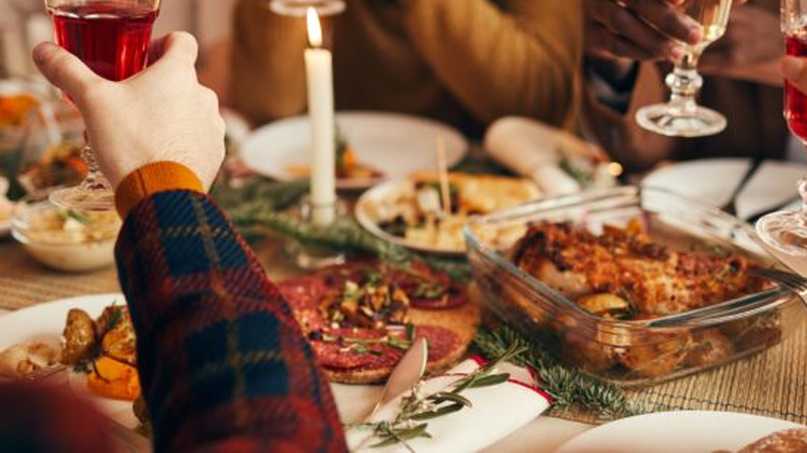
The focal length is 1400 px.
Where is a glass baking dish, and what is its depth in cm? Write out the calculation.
Position in the image: (645, 335)
Opposite edges: (468, 258), (798, 320)
Span in pixels = √((798 - 468)² + (320 - 258)²) = 336 px
Physical span ≈ 24.1 cm
Distance = focal length × physical span / span in pixels = 1400 × 24.1 / 336 = 100.4 cm
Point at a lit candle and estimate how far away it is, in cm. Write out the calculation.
Position in the image: (320, 124)
Opposite edges: (312, 9), (325, 225)
Span in pixels = √((325 - 312)² + (225 - 9)²) = 216 px
Physical span ≈ 18.9 cm
Distance = focal length × physical span / span in pixels = 1400 × 18.9 / 216 = 122.5 cm
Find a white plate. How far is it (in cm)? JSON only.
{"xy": [769, 191], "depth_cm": 133.0}
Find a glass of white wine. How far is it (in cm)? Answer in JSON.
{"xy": [704, 3], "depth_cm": 104.5}
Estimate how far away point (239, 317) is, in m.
0.783
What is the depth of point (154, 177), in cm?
83.9
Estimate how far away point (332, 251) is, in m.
1.206
